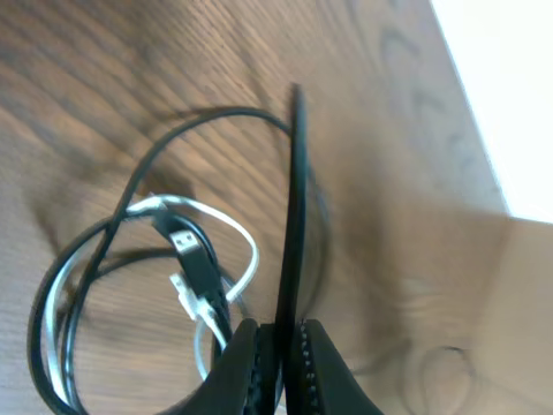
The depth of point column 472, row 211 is 705 mm.
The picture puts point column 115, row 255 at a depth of 221 mm.
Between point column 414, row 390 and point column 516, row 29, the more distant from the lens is point column 414, row 390.
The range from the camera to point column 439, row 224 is 592 mm.
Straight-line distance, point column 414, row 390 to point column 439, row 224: 302 mm.
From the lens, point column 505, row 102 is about 580 mm away.
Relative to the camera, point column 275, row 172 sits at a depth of 304 mm.
